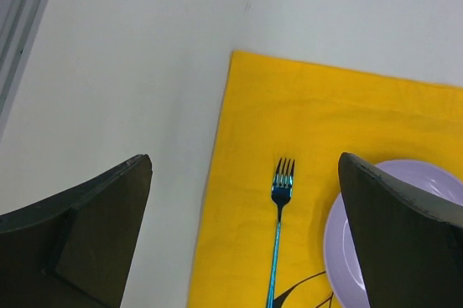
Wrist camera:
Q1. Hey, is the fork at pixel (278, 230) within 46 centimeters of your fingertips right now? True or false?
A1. True.

